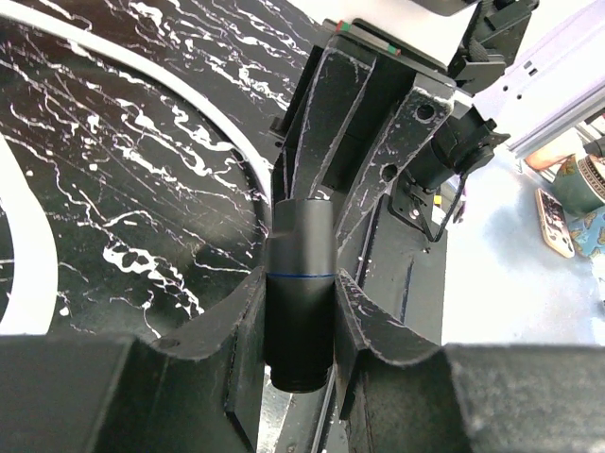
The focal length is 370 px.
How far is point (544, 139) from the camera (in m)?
0.773
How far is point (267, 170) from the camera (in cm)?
44.0
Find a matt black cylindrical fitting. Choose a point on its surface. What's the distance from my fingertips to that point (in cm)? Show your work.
Where the fingertips would meet: pixel (299, 277), depth ≈ 14.9 cm
Matt black cylindrical fitting: pixel (301, 243), depth ≈ 11.9 cm
Ahead = object depth − fingertip depth = 11.9 − 14.9 = -3.0 cm
Right of the fingertips ≈ 0.1 cm
Down from the fingertips ≈ -1.5 cm
Distance = √(ahead² + right² + down²) = √((-3.0)² + 0.1² + (-1.5)²) = 3.4 cm
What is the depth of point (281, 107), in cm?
50.7
